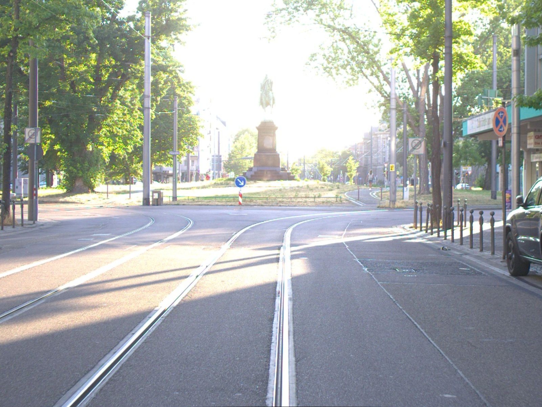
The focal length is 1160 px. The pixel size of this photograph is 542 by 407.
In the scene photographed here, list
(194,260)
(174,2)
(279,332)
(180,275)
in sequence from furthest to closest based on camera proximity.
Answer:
(174,2), (194,260), (180,275), (279,332)

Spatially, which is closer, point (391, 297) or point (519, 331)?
point (519, 331)

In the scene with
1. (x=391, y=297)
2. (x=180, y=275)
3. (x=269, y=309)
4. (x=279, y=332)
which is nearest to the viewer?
(x=279, y=332)

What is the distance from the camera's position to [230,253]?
82.7ft

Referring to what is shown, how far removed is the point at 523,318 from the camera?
44.6ft

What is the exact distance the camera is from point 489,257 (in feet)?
80.1

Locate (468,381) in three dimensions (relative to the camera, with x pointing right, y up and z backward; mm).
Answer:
(1556, -1389, -9123)

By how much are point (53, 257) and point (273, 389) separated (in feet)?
49.4

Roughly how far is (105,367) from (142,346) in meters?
1.53

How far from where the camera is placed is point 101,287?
55.5 ft

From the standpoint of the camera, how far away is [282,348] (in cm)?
1102

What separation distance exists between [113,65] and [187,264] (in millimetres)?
59635

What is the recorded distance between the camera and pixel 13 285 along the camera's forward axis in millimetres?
17009

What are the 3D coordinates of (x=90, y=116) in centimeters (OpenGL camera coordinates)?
(-1225, 585, -7881)

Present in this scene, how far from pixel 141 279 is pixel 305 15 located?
198 feet

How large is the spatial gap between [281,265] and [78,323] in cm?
923

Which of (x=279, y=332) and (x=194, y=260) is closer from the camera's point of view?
(x=279, y=332)

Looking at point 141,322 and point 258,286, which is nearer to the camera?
point 141,322

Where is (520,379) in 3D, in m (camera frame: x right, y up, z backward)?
(2.01, -1.40, -9.32)

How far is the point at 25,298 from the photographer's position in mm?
15055

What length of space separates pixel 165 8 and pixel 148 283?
60113mm

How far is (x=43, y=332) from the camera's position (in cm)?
1184

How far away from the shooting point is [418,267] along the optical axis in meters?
21.2
